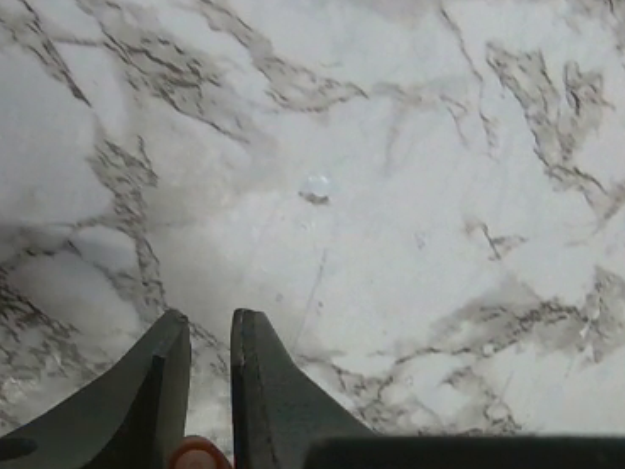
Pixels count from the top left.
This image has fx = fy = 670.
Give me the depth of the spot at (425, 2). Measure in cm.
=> Its depth is about 20.1 centimeters.
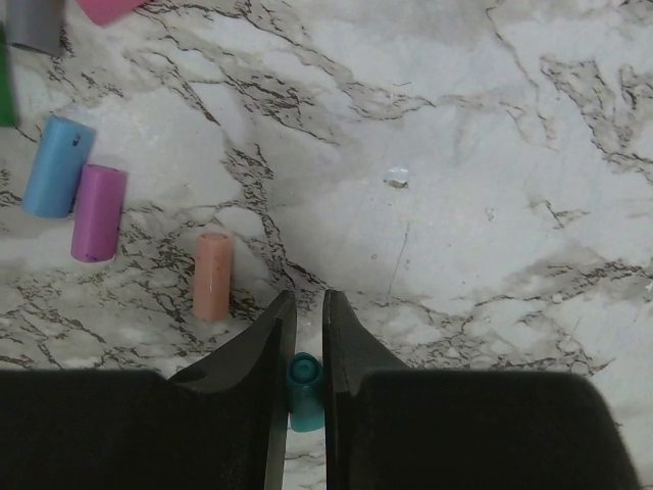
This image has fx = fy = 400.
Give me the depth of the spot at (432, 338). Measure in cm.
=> Its depth is about 18.3 centimeters.
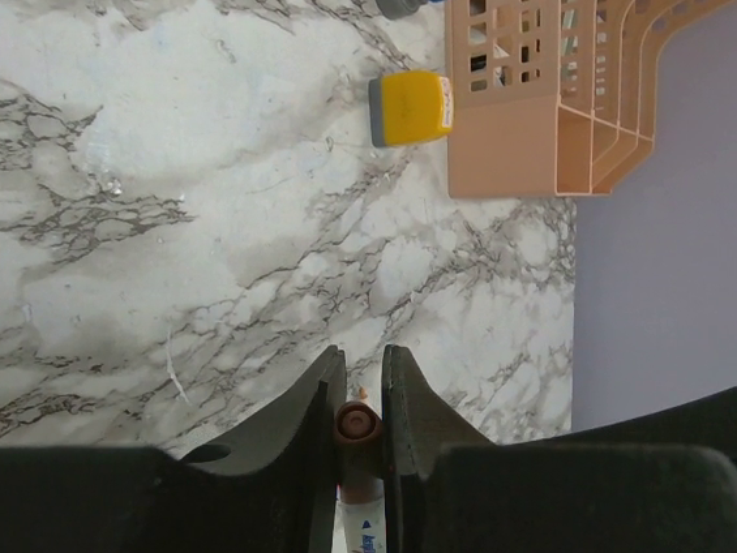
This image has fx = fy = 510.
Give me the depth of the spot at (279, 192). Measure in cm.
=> Its depth is about 28.2 centimeters.
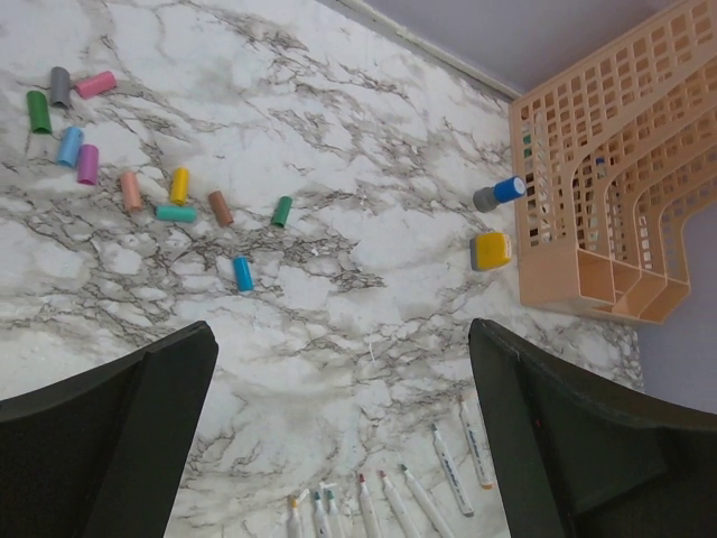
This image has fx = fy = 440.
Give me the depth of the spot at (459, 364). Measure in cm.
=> Its depth is about 52.6 centimeters.
